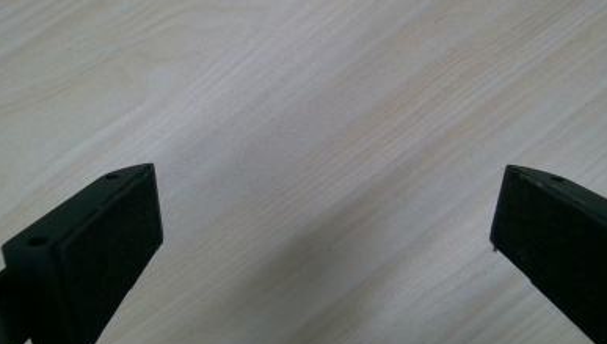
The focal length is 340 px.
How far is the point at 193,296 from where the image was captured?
141 millimetres

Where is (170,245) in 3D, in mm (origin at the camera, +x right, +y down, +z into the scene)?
(-57, 32, 145)

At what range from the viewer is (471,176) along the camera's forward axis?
0.150 m

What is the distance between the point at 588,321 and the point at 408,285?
0.076m

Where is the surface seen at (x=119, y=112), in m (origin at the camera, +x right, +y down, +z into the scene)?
(-0.085, -0.027, 0.156)

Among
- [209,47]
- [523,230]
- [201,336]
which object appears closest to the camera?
[523,230]

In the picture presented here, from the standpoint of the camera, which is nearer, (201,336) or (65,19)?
(201,336)

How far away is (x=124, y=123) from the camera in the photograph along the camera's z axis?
155 mm

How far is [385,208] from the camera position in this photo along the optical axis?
0.485 feet

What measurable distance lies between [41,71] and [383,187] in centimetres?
16.9

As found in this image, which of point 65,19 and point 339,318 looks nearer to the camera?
point 339,318

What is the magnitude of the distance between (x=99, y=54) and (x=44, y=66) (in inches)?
1.04

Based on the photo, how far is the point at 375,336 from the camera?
138 mm

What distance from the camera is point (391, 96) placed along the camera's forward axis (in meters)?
0.157

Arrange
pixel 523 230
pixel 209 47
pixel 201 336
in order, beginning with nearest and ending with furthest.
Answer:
1. pixel 523 230
2. pixel 201 336
3. pixel 209 47

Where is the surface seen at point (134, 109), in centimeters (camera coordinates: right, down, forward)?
(-7.8, -2.9, 15.7)

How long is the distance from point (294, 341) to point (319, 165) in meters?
0.074

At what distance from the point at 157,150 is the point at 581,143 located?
191mm

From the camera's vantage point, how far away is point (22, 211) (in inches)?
5.82

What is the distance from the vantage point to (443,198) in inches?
5.84

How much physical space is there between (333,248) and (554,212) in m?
0.085

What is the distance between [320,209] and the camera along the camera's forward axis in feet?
0.485

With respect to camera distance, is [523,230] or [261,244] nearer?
[523,230]
